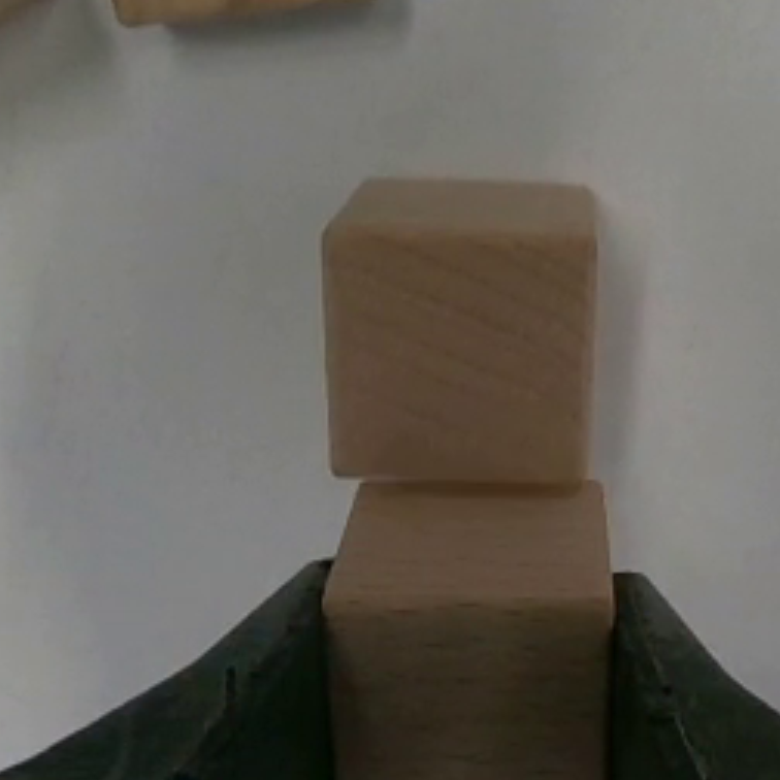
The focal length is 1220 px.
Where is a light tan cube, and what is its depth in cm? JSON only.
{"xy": [456, 280], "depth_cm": 13.2}
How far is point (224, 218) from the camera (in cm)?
16.1
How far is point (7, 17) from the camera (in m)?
0.150
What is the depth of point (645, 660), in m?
0.110
